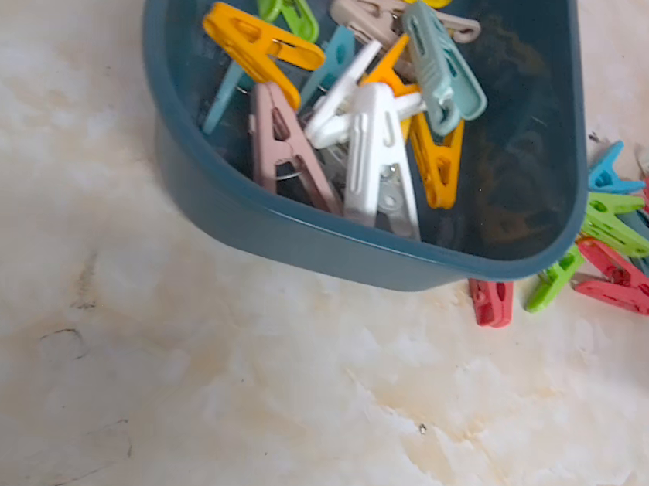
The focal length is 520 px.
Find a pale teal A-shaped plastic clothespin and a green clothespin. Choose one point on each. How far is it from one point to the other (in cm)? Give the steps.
Pale teal A-shaped plastic clothespin: at (452, 91), depth ~ 23.3 cm
Green clothespin: at (545, 294), depth ~ 25.1 cm
Gap across the image ~ 9.9 cm
Depth gap = 25.1 - 23.3 = 1.8 cm
Straight-line distance = sqrt(gap across the image**2 + depth gap**2) = sqrt(9.9**2 + 1.8**2) = 10.1 cm
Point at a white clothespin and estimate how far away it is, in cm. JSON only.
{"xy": [380, 185], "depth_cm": 20.0}
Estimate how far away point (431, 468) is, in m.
0.214
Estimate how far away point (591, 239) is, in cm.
27.1
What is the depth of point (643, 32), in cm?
36.2
